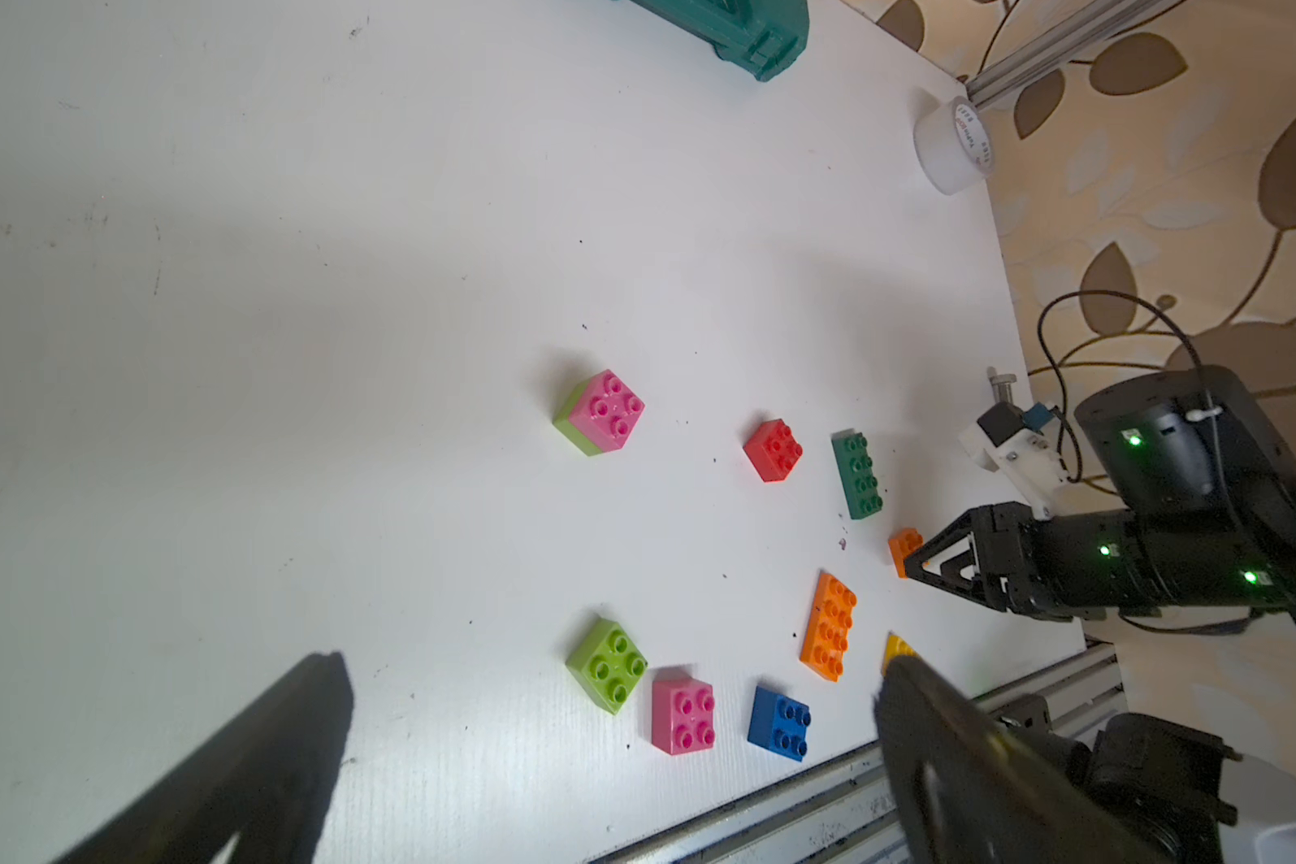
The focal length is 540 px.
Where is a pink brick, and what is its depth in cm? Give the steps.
Location: (683, 699)
Edges: (652, 716), (713, 716)
Span in the image = 713 - 652 = 61 px
True span ≈ 3.6 cm
Distance = focal length × true span / span in the image = 540 × 3.6 / 61 = 31.9 cm
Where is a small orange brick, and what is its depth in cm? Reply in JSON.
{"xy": [830, 625], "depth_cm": 39.8}
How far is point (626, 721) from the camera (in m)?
0.312
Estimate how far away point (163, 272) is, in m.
0.243
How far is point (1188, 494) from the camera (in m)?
0.316
